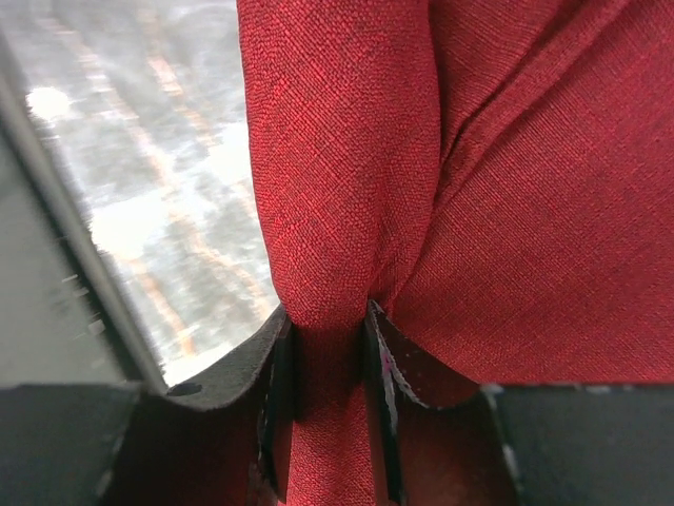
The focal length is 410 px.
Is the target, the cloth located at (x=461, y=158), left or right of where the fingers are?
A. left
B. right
B
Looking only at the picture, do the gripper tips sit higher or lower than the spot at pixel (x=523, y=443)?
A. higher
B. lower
A
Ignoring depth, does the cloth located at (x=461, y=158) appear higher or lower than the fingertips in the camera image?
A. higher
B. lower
A
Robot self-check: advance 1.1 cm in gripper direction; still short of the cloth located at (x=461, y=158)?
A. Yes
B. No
A
